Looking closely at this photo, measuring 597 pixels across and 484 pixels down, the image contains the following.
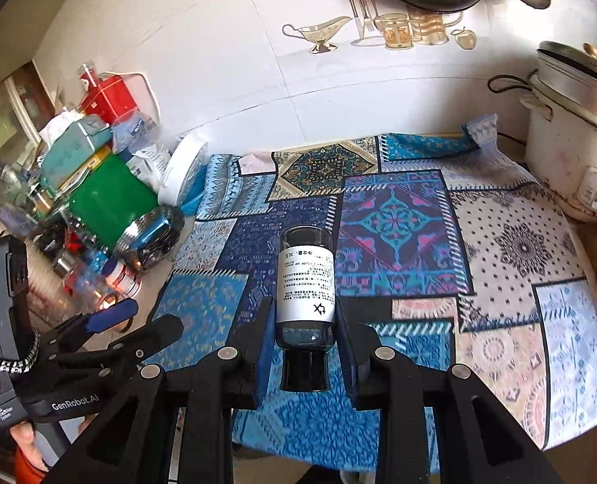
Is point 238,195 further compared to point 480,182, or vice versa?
point 238,195

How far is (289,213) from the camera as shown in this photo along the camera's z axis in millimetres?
466

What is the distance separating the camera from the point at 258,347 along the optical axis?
8.1cm

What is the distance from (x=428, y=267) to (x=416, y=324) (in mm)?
84

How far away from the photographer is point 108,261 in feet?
1.44

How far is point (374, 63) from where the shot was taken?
1.197 ft

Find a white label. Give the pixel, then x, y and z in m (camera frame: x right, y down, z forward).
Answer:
(306,284), at (0.003, 0.018, 0.108)

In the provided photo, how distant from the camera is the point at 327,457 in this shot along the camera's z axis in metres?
0.20

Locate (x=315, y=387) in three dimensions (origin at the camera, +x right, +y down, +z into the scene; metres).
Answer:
(0.007, 0.061, 0.093)

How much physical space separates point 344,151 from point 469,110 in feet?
0.95

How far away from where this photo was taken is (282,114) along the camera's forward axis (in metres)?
0.49

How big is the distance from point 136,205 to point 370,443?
64.7 centimetres

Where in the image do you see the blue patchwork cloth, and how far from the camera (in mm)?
(412, 234), 351 mm

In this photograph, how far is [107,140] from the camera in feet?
1.43

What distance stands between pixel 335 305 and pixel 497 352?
0.822ft

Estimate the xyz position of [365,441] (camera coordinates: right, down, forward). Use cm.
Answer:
(7.0, 21.0, 19.7)

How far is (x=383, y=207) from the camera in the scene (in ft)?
1.33

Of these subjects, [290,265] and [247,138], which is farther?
[247,138]

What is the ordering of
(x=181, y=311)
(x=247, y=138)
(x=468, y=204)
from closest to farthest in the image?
1. (x=468, y=204)
2. (x=181, y=311)
3. (x=247, y=138)
